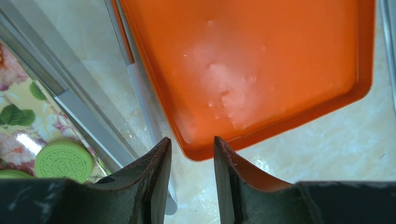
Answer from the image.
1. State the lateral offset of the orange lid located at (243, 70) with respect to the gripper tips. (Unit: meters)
Right by 0.046 meters.
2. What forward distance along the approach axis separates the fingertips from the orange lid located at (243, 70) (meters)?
Approx. 0.070 meters.
